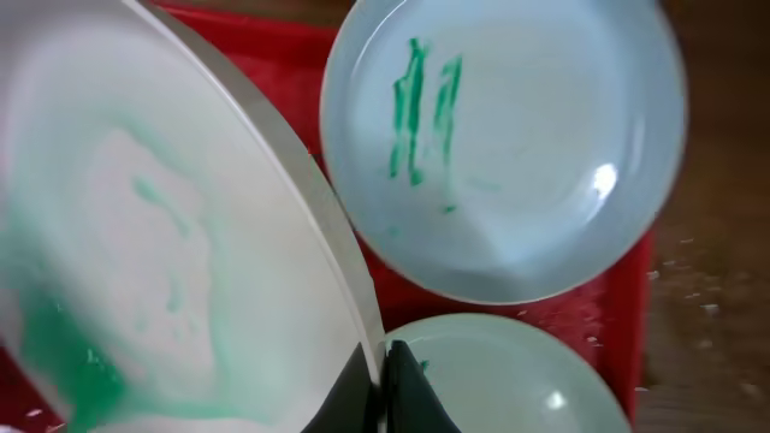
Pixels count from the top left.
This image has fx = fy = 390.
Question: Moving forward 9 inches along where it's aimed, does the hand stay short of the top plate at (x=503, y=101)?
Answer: no

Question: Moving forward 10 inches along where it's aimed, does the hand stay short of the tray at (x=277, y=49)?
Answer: no

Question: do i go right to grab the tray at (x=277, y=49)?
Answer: no

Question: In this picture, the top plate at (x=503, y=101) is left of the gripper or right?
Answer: I'm going with right.

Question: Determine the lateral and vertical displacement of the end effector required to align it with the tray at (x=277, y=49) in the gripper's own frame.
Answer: The in-plane displacement from the gripper axis to the tray at (x=277, y=49) amounts to 2.2 inches to the left and 2.6 inches up.

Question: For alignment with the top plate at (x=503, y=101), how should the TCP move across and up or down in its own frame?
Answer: You'd move 2.6 inches to the right and 1.5 inches up.

